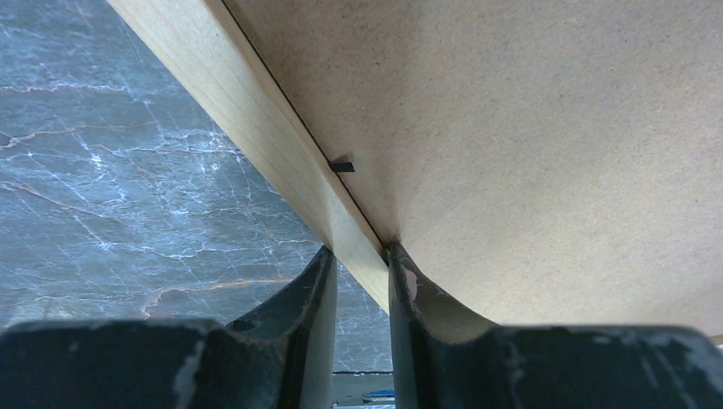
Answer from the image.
nearer to lens (the point at x=251, y=246 / the point at x=453, y=309) ... point at x=453, y=309
deeper object, the point at x=368, y=165 vs the point at x=382, y=74 ... point at x=368, y=165
the point at x=286, y=81 camera distance (centimetres) ... 9.2
estimated 3D distance, the point at x=368, y=165 to the point at x=382, y=74 (centimetres) ... 3.2
the point at x=657, y=308 distance from viewpoint (centimetres) ... 23.7
